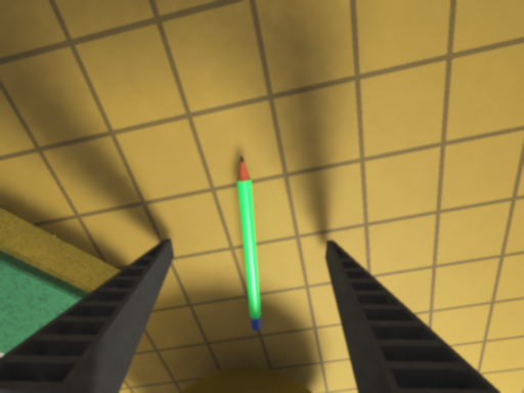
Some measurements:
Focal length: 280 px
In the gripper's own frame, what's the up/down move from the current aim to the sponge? down: 0.001 m
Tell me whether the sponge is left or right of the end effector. left
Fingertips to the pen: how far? 0.006 m
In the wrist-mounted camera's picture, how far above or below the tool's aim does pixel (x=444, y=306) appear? down: 0.050 m
